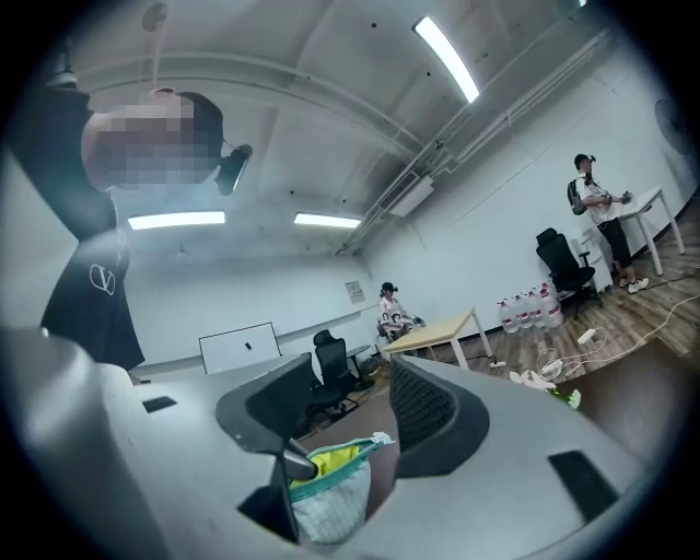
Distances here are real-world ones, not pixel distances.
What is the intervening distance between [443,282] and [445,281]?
5.3cm

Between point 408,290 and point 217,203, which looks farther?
point 408,290

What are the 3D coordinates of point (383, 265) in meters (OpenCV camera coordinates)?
(0.891, -0.296, 4.308)

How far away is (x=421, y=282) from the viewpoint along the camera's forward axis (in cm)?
351.8

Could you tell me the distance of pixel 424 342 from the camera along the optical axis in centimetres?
155.1

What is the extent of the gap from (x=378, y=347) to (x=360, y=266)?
227.3 cm

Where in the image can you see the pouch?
(329, 500)

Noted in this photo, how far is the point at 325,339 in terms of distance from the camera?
225.8 centimetres

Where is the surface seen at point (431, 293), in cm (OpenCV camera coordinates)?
(177.6, 37.7, 335.5)

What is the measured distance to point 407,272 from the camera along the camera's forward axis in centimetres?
377.9

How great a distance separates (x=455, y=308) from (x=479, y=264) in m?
1.006

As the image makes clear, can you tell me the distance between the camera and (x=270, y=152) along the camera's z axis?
1.800 m

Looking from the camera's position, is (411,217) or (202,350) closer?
(202,350)

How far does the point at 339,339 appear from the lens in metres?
2.202

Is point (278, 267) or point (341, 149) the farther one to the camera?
point (278, 267)

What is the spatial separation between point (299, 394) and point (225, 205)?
10.163ft

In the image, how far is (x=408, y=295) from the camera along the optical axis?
12.521 ft

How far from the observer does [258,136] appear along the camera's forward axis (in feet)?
5.048
